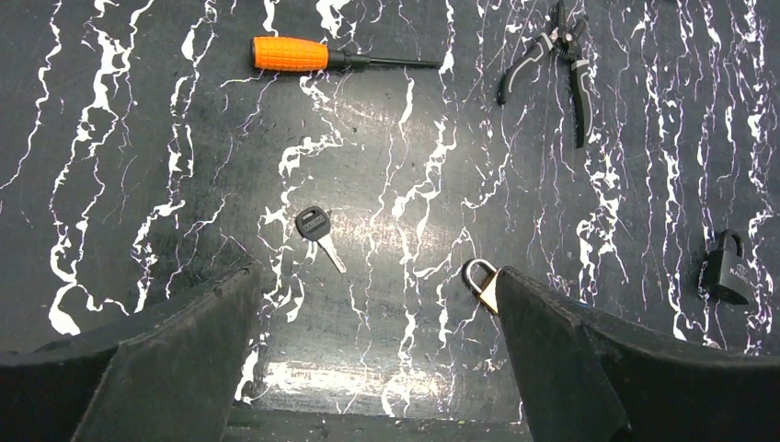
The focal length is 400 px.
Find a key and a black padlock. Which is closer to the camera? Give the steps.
Key: pixel (313, 221), depth: about 33.9 cm
Black padlock: pixel (724, 280), depth: about 46.1 cm
Depths: 33.9 < 46.1
Closer to the camera: key
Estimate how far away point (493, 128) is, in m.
0.41
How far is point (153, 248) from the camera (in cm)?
30.3
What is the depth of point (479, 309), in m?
0.38
